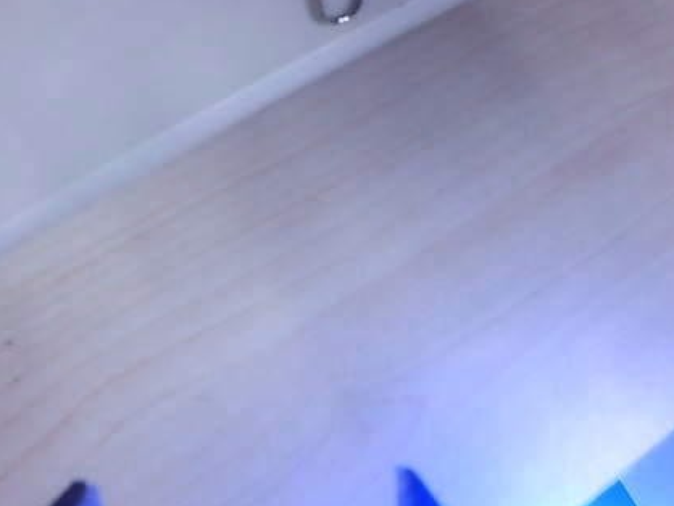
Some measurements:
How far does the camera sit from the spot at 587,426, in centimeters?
about 25.1 centimeters
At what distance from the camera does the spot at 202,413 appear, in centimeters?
about 22.4 centimeters
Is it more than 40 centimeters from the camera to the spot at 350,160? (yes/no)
no
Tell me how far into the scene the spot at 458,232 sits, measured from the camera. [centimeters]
about 25.1 centimeters
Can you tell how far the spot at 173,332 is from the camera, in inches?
about 8.9 inches
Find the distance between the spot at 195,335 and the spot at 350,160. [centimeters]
about 7.7 centimeters
